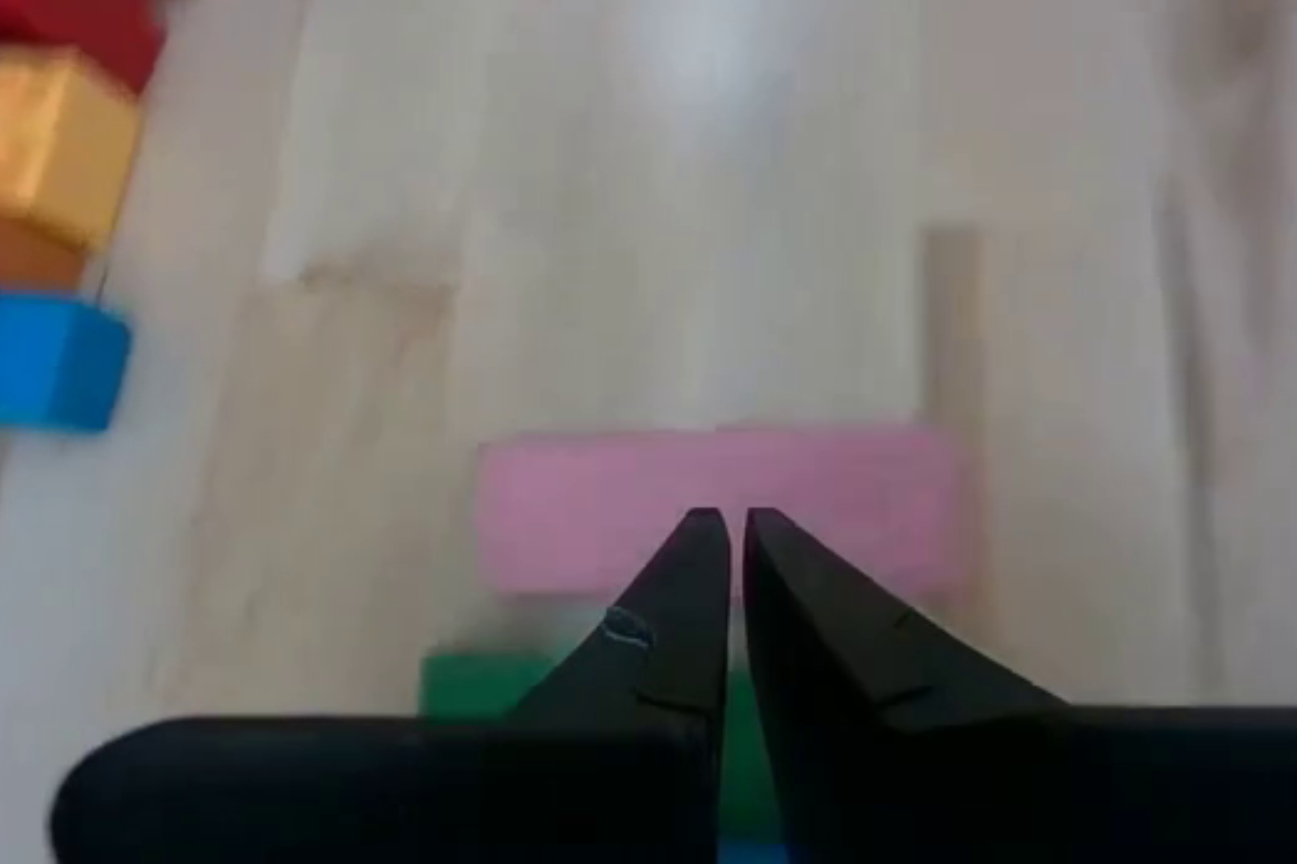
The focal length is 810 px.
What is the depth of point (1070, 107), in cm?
15.2
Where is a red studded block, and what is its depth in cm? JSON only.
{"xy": [85, 11], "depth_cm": 16.1}
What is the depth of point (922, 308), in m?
0.15
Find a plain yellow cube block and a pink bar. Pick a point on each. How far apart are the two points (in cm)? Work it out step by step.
Plain yellow cube block: pixel (13, 144), depth ≈ 15.2 cm
Pink bar: pixel (585, 496), depth ≈ 14.6 cm
Difference across the image ≈ 12.9 cm
Depth difference = 15.2 − 14.6 = 0.6 cm
Straight-line distance = √(difference across the image² + depth difference²) = √(12.9² + 0.6²) = 12.9 cm
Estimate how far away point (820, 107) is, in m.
0.16
